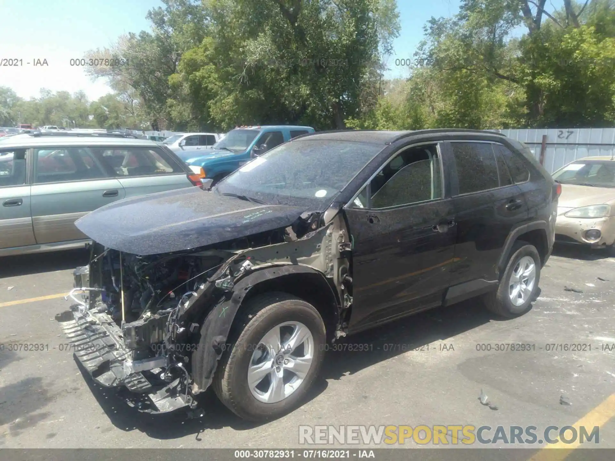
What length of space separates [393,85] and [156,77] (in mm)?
20237

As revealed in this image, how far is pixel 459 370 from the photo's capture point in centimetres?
426

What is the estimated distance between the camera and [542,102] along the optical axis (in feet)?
63.5

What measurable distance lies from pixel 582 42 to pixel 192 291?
17.4 metres

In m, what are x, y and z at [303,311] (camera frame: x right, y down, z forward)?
(-0.03, 0.55, 3.44)

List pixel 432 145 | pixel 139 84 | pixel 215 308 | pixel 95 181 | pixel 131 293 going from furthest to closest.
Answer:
1. pixel 139 84
2. pixel 95 181
3. pixel 432 145
4. pixel 131 293
5. pixel 215 308

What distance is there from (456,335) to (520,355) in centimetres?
64

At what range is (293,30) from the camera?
22.1 meters

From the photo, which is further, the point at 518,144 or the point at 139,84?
the point at 139,84

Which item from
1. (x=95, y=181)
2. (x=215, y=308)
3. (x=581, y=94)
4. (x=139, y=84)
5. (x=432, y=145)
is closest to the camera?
(x=215, y=308)

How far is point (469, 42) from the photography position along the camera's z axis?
19.2 m

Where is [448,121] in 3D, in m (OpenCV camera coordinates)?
(5.68, -4.38, 20.28)

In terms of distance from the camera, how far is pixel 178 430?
3.32 meters

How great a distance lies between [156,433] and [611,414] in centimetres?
320

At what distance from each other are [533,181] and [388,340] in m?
2.36

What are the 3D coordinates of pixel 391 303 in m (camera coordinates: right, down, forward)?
(0.68, 0.59, 4.08)

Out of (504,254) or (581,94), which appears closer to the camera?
(504,254)

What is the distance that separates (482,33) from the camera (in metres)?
19.2

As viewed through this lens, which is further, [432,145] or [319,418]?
[432,145]

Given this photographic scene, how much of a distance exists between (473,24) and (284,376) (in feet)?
61.5

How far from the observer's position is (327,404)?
366cm

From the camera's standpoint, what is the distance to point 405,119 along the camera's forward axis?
2133 cm

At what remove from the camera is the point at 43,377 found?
3986 mm
